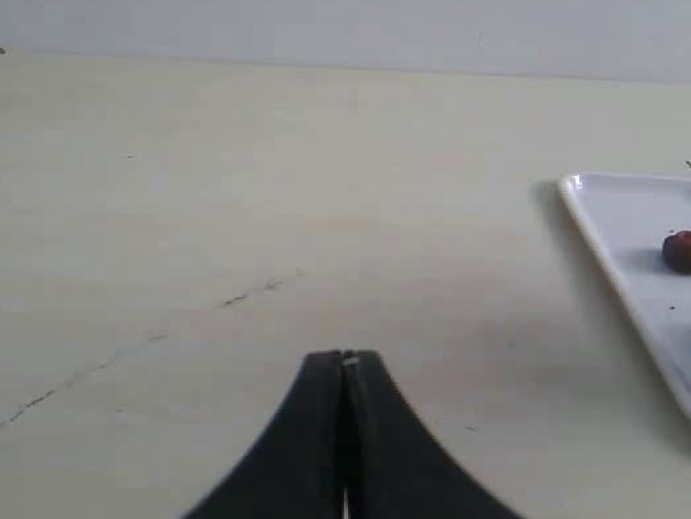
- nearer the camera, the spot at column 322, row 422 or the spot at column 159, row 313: The spot at column 322, row 422.
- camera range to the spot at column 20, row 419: 11.9 inches.
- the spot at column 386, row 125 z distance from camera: 22.7 inches.
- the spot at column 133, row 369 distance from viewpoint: 13.0 inches.
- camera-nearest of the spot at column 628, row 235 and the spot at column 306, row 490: The spot at column 306, row 490.
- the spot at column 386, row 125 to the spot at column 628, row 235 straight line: 8.8 inches.
